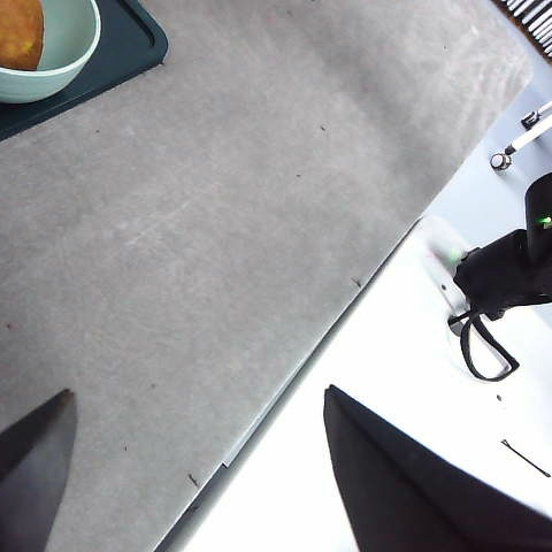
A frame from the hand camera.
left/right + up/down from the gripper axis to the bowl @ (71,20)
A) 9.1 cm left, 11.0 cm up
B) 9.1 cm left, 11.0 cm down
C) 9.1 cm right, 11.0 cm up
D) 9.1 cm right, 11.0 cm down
A

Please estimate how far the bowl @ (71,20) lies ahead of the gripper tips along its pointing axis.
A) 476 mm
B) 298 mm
B

